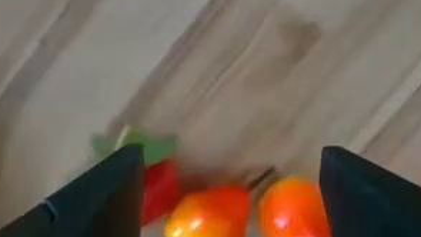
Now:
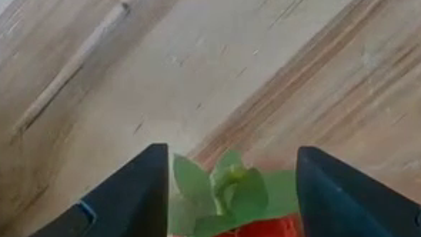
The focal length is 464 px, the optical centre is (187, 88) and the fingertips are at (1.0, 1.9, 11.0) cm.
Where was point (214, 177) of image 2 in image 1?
[119, 144]
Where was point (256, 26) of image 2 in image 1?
[134, 42]
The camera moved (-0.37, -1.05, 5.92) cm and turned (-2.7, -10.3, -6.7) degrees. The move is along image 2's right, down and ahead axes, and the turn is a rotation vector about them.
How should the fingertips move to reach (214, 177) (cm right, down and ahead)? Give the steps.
In image 1: (119, 144)
Lens distortion: small
With the camera's turn undone = (119, 144) rotated by (2.7, 10.3, 6.7) degrees = (198, 118)
Disparity in y = 118 - 177 = -59 px
Pixels from centre = 118 - 88 = 30 px
Depth = (focal length × move down - pixels from centre × move ahead) / disparity = (464 × (-1.05) - 30 × 5.92) / (-59) = (-487.2 - 177.6) / (-59) = -664.8 / (-59) = 11.3 cm
Right of the camera = (x - centre x) × depth / focal length = (214 - 187) × 11.3 / 464 = 0.7 cm
Down from the camera = (y - centre y) × depth / focal length = (177 - 88) × 11.3 / 464 = 2.2 cm
Offset = (right, down, depth) - fingertips = (0.7, 2.2, 11.3) - (1.0, 1.9, 11.0) = (-0.3, 0.3, 0.3) cm
If I closed now, would that point be between the fingertips? yes
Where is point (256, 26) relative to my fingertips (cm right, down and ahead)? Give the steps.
In image 1: (134, 42)
Lens distortion: small
With the camera's turn undone = (134, 42) rotated by (2.7, 10.3, 6.7) degrees = (224, 19)
Disparity in x = 224 - 256 = -32 px
Pixels from centre = 224 - 187 = 37 px
Depth = (focal length × move right - pixels from centre × move ahead) / disparity = (464 × (-0.37) - 37 × 5.92) / (-32) = (-171.68 - 219.04) / (-32) = -390.72 / (-32) = 12.2 cm
Right of the camera = (x - centre x) × depth / focal length = (256 - 187) × 12.2 / 464 = 1.8 cm
Down from the camera = (y - centre y) × depth / focal length = (26 - 88) × 12.2 / 464 = -1.6 cm
Offset = (right, down, depth) - fingertips = (1.8, -1.6, 12.2) - (1.0, 1.9, 11.0) = (0.8, -3.5, 1.2) cm
If I closed now, would that point be between the fingertips? no
